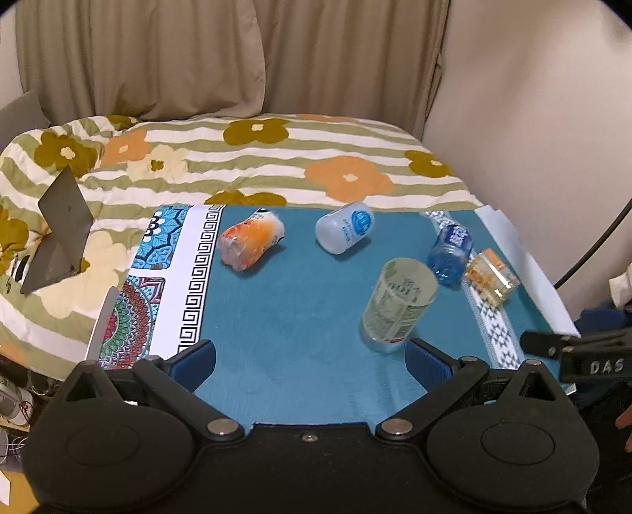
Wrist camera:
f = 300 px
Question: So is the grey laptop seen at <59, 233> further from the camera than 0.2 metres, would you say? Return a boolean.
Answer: True

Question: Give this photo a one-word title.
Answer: Bedroom

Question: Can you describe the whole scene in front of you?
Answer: A blue surface with patterned borders holds several containers, some lying on their sides and a tall clear one in front. Behind it is a bed with a striped, flowered cover, and beige curtains hang at the back. Black gripper parts with blue pads fill the bottom of the view.

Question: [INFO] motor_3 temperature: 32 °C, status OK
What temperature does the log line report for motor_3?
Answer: 32 °C

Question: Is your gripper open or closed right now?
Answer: It's open.

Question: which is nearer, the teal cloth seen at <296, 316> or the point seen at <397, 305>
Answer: The point seen at <397, 305>.

